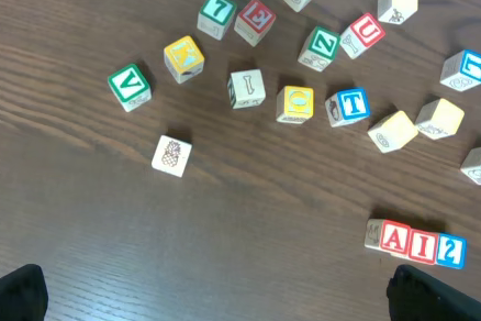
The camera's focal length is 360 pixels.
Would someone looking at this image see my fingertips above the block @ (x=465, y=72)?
no
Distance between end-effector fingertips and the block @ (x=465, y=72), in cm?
about 41.3 cm
